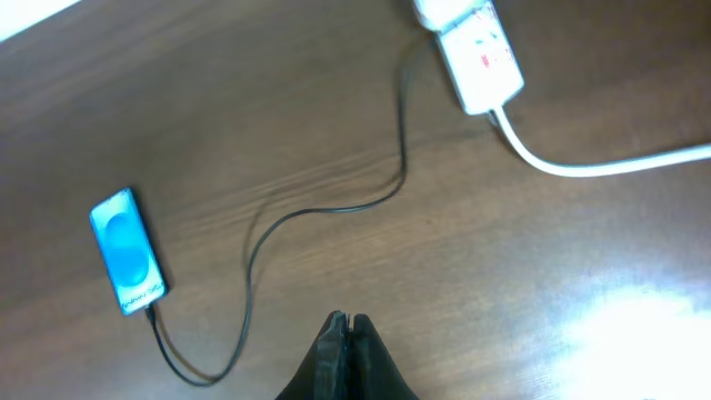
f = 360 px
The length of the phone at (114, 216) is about 15.8 cm.
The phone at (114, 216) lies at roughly 49.0 cm from the camera.
